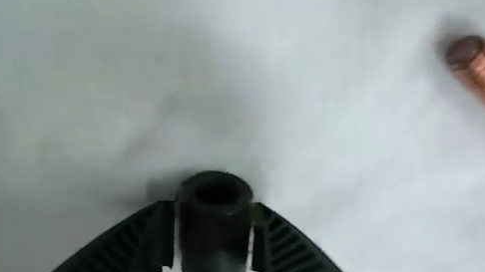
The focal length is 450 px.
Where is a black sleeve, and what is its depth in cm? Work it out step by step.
Pixel: (215, 251)
Endpoints: (179, 243), (249, 239)
Size in the image = √((249 − 179)² + (243 − 239)²) = 70 px
True size ≈ 1.9 cm
Distance from the camera = focal length × true size ÷ size in the image = 450 × 1.9 ÷ 70 = 12.2 cm
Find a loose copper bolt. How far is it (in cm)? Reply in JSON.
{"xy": [484, 71], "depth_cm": 9.8}
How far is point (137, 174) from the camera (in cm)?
11.8
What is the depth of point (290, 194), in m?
0.120
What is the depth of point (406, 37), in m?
0.100
